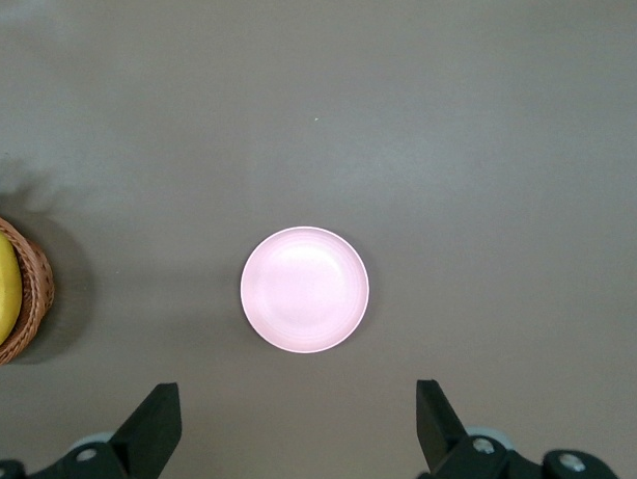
1. Camera distance of pixel x=575, y=219?
[A] 0.289 metres
[B] 0.629 metres
[B]
2. Estimate depth: the pink plate at x=305, y=289.
[A] 1.056 metres
[B] 0.634 metres
[C] 0.381 metres
[D] 1.757 metres
[B]
3. Find the distance between pixel x=17, y=338 and the camera.
[A] 1.003 metres
[B] 0.336 metres
[C] 0.194 metres
[D] 0.580 metres
[D]
